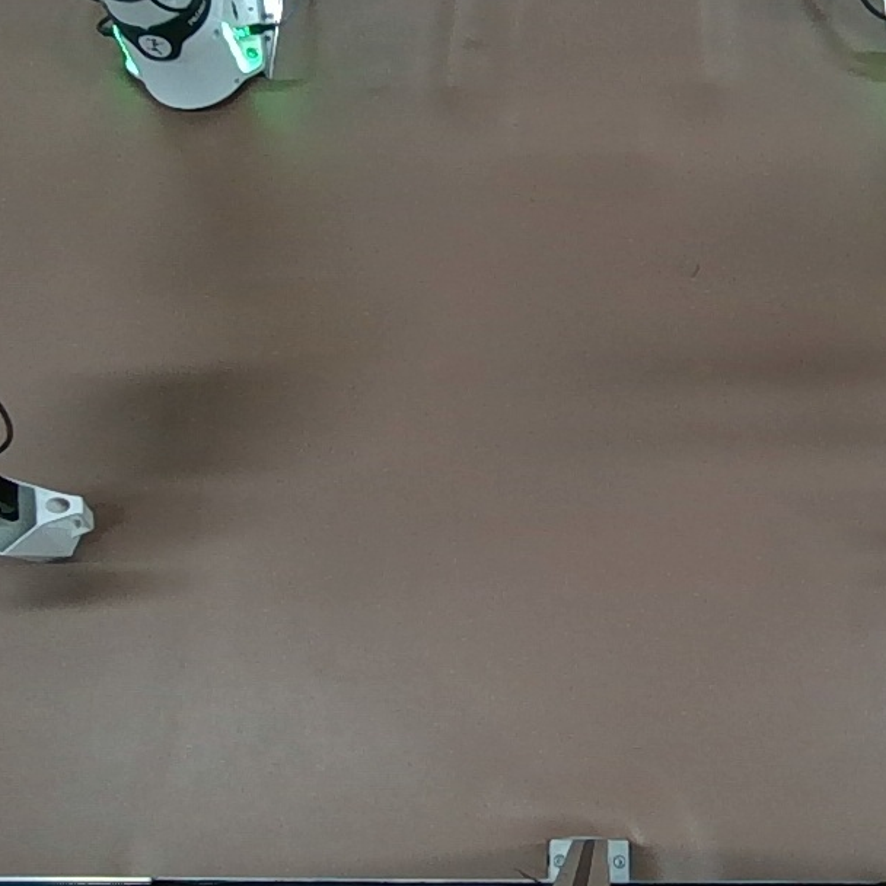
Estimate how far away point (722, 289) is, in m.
1.19
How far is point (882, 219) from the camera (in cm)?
121.8
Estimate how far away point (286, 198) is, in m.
1.24
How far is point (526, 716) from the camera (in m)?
1.02
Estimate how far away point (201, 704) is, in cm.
102.8
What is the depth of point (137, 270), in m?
1.22
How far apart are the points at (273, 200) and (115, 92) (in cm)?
29.3
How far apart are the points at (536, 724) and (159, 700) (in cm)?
41.0
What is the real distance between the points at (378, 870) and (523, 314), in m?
0.64
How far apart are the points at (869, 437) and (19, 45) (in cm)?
127.6
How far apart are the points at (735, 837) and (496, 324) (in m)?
0.64
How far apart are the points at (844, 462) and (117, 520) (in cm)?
84.8
